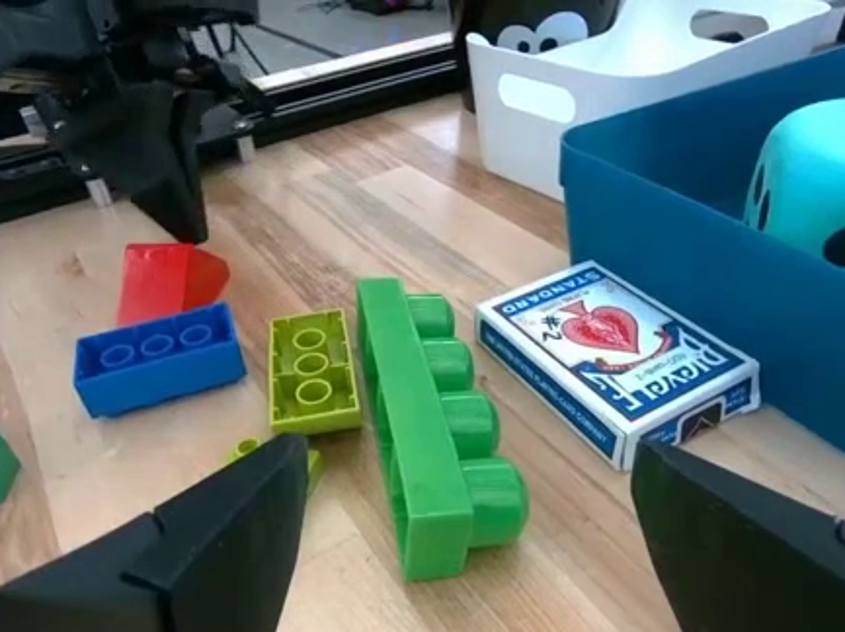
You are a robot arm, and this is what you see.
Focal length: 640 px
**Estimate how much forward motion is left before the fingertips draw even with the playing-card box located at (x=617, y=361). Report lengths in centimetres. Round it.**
About 13 centimetres.

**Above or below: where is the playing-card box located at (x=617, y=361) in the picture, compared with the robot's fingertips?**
The playing-card box located at (x=617, y=361) appears above the robot's fingertips in the picture.

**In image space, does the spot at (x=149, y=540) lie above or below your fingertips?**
In the image, the spot at (x=149, y=540) is below the fingertips.

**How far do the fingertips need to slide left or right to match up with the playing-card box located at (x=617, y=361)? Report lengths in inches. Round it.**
Looks like 3 inches to the right.

